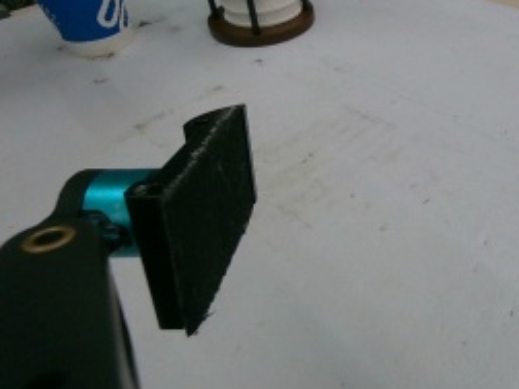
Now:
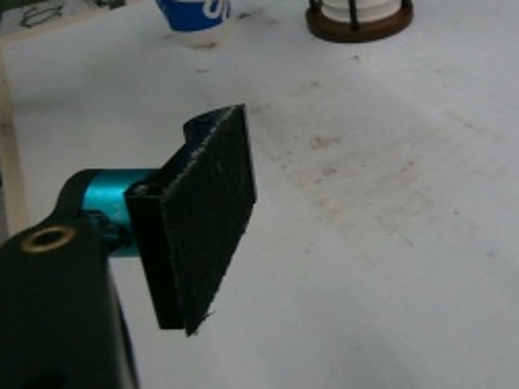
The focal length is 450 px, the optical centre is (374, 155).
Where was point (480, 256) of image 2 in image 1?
[373, 231]
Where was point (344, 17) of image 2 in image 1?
[246, 22]
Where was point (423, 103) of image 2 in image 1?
[323, 100]
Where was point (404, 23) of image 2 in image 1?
[306, 26]
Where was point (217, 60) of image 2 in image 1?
[116, 70]
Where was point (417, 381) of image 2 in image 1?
[316, 345]
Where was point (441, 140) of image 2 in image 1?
[340, 132]
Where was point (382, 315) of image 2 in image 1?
[284, 293]
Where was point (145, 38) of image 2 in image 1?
[34, 49]
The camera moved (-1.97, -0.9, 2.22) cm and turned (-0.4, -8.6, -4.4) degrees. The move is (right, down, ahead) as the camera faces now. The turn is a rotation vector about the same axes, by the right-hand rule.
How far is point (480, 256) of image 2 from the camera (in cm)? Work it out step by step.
In image 1: (373, 231)
Lens distortion: small
With the camera's turn undone = (373, 231) rotated by (0.4, 8.6, 4.4) degrees = (435, 231)
Disparity in x = 435 - 480 = -45 px
Pixels from centre = 435 - 374 = 61 px
Depth = (focal length * move right - pixels from centre * move ahead) / disparity = (450 * (-1.97) - 61 * 2.22) / (-45) = (-886.5 - 135.42) / (-45) = -1021.92 / (-45) = 22.7 cm
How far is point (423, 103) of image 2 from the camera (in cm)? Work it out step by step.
In image 1: (323, 100)
Lens distortion: small
With the camera's turn undone = (323, 100) rotated by (0.4, 8.6, 4.4) degrees = (395, 96)
Disparity in x = 395 - 423 = -28 px
Pixels from centre = 395 - 374 = 21 px
Depth = (focal length * move right - pixels from centre * move ahead) / disparity = (450 * (-1.97) - 21 * 2.22) / (-28) = (-886.5 - 46.62) / (-28) = -933.12 / (-28) = 33.3 cm
